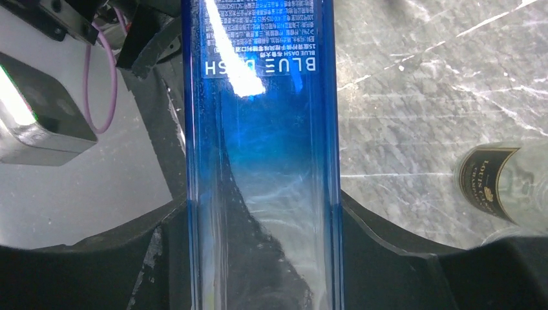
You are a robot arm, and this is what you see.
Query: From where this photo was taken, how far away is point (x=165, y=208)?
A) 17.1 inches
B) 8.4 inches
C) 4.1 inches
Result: C
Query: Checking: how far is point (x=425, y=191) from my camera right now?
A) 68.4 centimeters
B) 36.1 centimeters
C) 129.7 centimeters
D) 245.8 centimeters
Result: B
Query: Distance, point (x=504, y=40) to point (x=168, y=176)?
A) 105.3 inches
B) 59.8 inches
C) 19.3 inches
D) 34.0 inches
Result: C
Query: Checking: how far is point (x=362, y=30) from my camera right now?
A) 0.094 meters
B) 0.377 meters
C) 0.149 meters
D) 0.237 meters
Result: B
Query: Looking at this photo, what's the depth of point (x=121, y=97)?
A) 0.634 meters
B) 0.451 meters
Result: B
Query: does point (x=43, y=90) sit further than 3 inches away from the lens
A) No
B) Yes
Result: B
